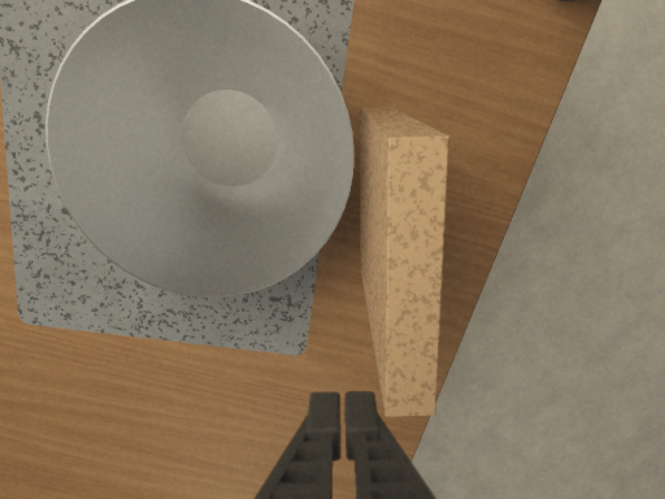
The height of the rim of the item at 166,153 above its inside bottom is 0.119 m.
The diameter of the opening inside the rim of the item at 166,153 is 0.234 m.
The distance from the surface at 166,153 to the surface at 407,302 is 0.311 m.
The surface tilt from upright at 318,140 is 31°.
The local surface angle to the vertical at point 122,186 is 31°.
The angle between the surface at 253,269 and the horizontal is 64°.
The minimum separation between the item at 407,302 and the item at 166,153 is 0.012 m.
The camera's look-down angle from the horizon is 71°.
